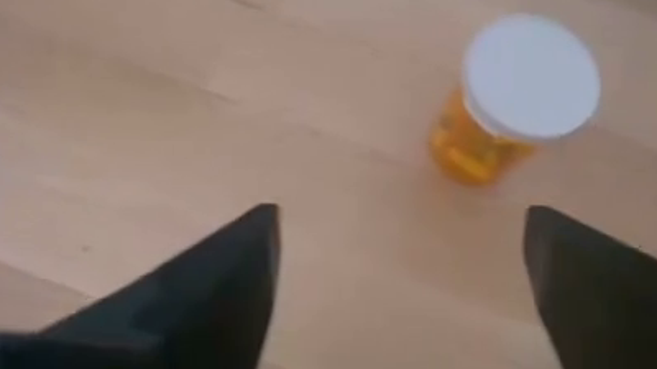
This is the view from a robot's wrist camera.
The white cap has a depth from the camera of 0.180 meters.
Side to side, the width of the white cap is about 0.047 meters.
